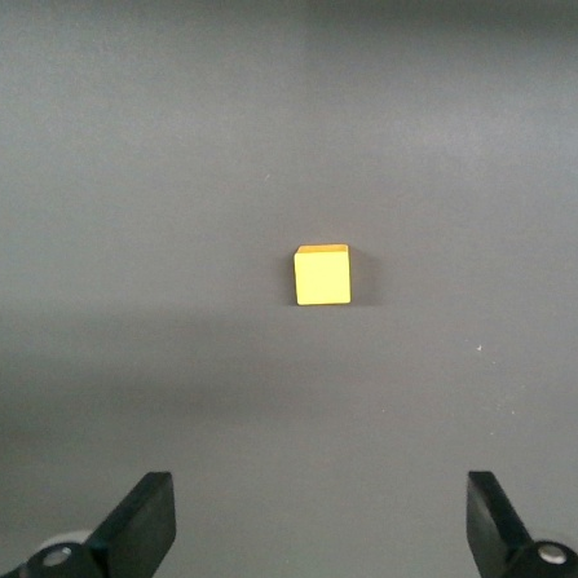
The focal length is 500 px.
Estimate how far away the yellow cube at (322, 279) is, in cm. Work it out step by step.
Physical span ~ 5.6 cm
Opposite edges: (320, 246), (324, 304)
Span in pixels = sqrt((324 - 320)**2 + (304 - 246)**2) = 58 px
Depth = focal length * physical span / span in pixels = 500 * 5.6 / 58 = 48.3 cm
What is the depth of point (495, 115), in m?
0.483
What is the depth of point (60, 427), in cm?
56.4
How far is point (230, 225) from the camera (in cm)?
50.9
